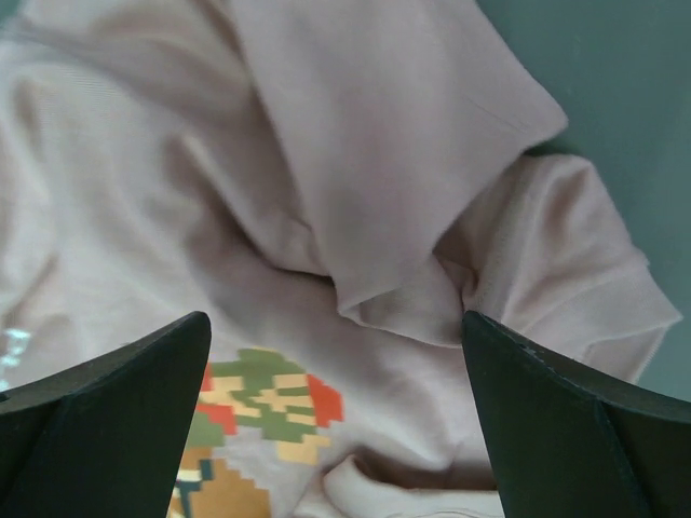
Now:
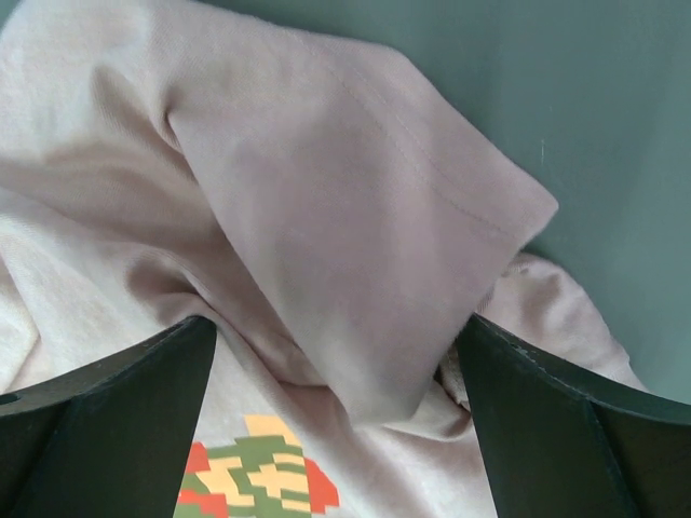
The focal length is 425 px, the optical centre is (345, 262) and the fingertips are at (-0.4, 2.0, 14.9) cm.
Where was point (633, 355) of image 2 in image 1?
[654, 262]
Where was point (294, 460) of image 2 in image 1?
[297, 384]
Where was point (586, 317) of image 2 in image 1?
[608, 218]
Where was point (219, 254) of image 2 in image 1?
[249, 135]
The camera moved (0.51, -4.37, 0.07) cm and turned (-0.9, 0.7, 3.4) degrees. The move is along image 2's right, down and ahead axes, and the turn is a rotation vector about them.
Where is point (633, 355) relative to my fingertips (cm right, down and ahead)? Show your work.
Same point in image 1: (654, 262)
Lens distortion: small
Without the rotation = (654, 262) rotated by (0.9, -0.7, -3.4) degrees = (646, 237)
Shift in y = 237 - 355 = -118 px
Pixels from centre = 237 - 262 = -25 px
Depth = (focal length * move down - pixels from centre * move ahead) / shift = (425 * (-4.37) - (-25) * 0.07) / (-118) = (-1857.25 - (-1.75)) / (-118) = -1855.5 / (-118) = 15.7 cm
Right of the camera ~ 10.8 cm
Down from the camera ~ 3.5 cm
From the fingertips = (right, down, depth) - fingertips = (10.8, 3.5, 15.7) - (-0.4, 2.0, 14.9) = (11.2, 1.5, 0.8) cm
Between the fingers? no
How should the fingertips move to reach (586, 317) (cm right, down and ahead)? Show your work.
Same point in image 1: (608, 218)
Lens distortion: small
Without the rotation = (608, 218) rotated by (0.9, -0.7, -3.4) degrees = (598, 196)
Shift in y = 196 - 317 = -121 px
Pixels from centre = 196 - 262 = -66 px
Depth = (focal length * move down - pixels from centre * move ahead) / shift = (425 * (-4.37) - (-66) * 0.07) / (-121) = (-1857.25 - (-4.62)) / (-121) = -1852.63 / (-121) = 15.3 cm
Right of the camera ~ 8.8 cm
Down from the camera ~ 2.0 cm
From the fingertips = (right, down, depth) - fingertips = (8.8, 2.0, 15.3) - (-0.4, 2.0, 14.9) = (9.2, 0.0, 0.4) cm
Between the fingers? no
